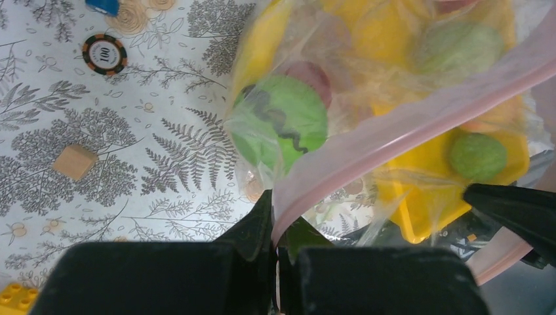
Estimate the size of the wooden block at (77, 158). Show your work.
Actual size ≈ 3.2 cm
Edges: (68, 176), (84, 146)
Apparent size = √((84 − 68)² + (176 − 146)²) = 34 px
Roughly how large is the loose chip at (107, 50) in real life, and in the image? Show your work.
Actual size ≈ 4.0 cm
Edges: (90, 68), (118, 40)
Apparent size = √((118 − 90)² + (68 − 40)²) = 40 px
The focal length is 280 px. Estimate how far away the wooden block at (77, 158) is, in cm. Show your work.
Distance from the camera = focal length × actual size ÷ apparent size = 280 × 3.2 ÷ 34 = 26.4 cm
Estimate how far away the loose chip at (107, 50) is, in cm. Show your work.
Distance from the camera = focal length × actual size ÷ apparent size = 280 × 4.0 ÷ 40 = 28.0 cm
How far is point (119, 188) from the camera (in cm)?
31.0
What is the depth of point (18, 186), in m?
0.28
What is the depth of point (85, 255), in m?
0.03
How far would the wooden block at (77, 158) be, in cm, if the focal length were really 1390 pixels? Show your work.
Distance from the camera = focal length × actual size ÷ apparent size = 1390 × 3.2 ÷ 34 = 130.8 cm
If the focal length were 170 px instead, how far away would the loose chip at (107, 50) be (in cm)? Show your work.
Distance from the camera = focal length × actual size ÷ apparent size = 170 × 4.0 ÷ 40 = 17.0 cm
